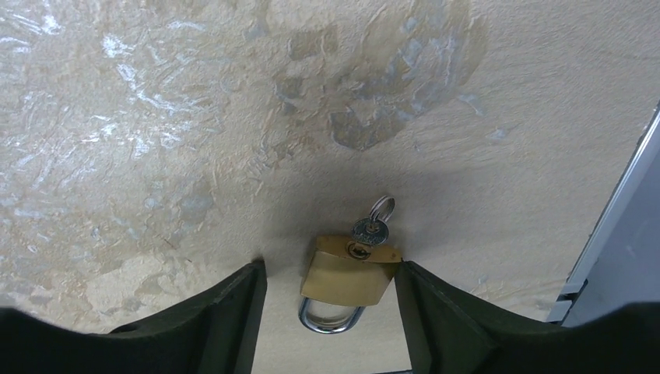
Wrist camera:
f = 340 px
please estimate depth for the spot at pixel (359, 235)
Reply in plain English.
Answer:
About 144 mm from the camera.
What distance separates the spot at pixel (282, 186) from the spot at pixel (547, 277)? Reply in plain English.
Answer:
Looks like 149 mm.
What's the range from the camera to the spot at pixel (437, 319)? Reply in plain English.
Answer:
I'd estimate 93 mm.
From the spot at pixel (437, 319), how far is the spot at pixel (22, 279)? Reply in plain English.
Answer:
Looks like 174 mm.
